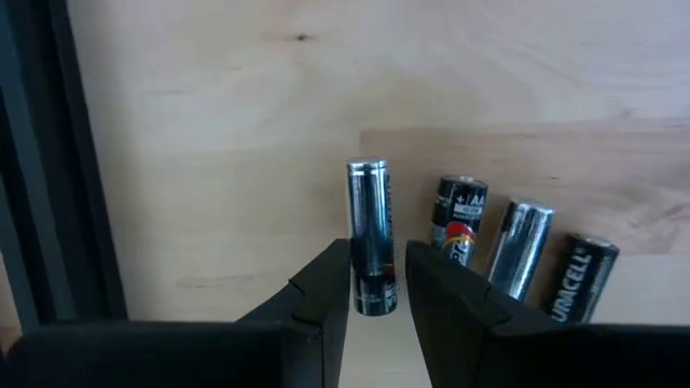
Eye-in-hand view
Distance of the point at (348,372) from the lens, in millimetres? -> Its depth is about 126 millimetres.
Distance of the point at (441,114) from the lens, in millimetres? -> Its depth is about 104 millimetres.
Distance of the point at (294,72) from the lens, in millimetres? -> Its depth is about 105 millimetres.
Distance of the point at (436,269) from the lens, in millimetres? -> Its depth is about 81 millimetres.
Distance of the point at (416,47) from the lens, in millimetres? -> Its depth is about 101 millimetres.
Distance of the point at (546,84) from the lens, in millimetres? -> Its depth is about 100 millimetres.
